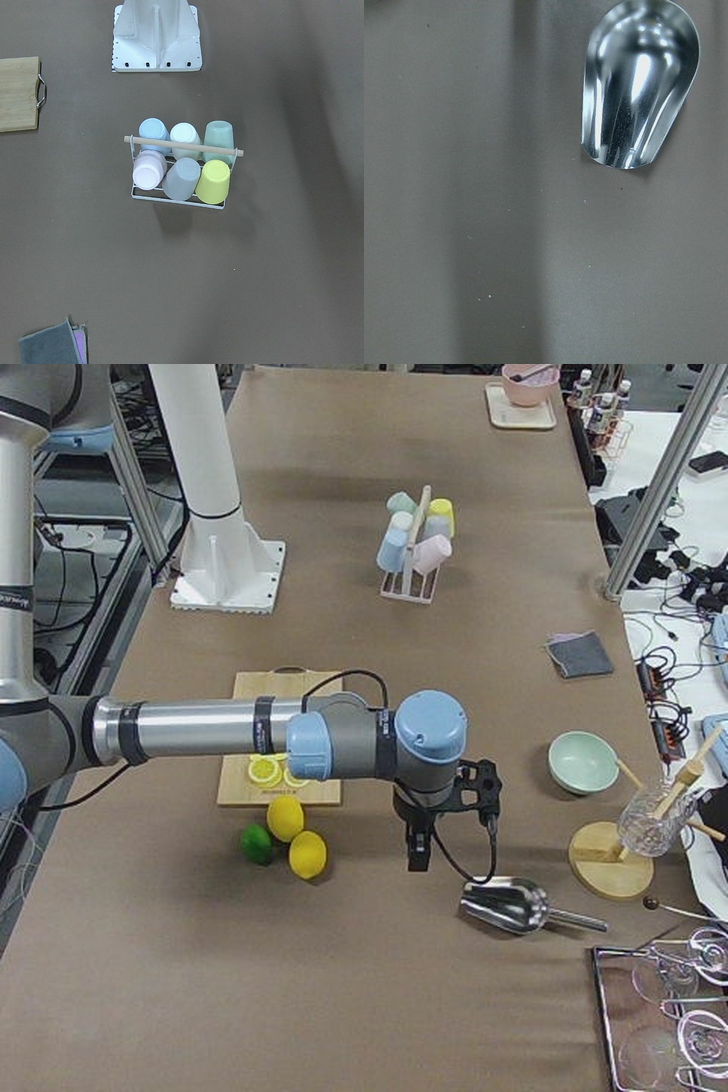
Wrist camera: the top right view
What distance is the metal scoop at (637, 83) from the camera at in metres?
~0.314 m.
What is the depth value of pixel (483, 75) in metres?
~0.352 m.
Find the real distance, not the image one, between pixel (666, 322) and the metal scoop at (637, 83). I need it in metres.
~0.230 m.
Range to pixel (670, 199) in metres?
~0.337 m.
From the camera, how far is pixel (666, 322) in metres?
~0.337 m.
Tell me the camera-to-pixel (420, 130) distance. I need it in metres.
~0.356 m.
